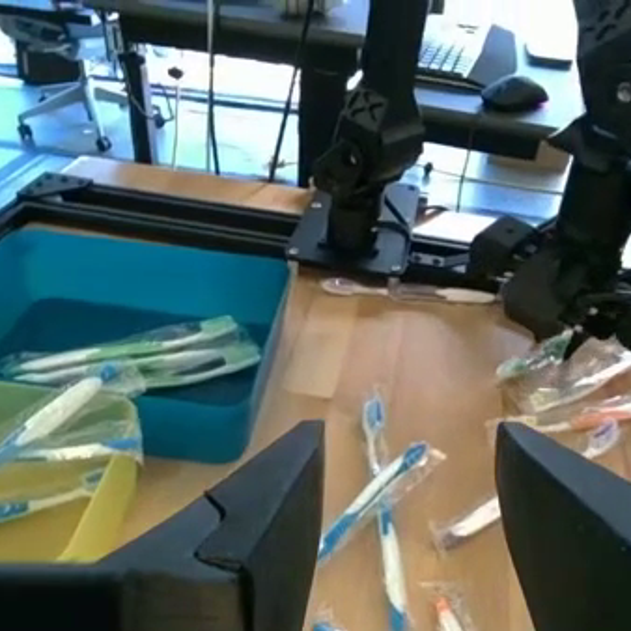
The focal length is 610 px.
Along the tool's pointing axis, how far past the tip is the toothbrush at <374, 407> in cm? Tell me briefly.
Around 33.5 centimetres forward.
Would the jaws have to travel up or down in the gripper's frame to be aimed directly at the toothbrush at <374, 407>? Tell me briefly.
It's down.
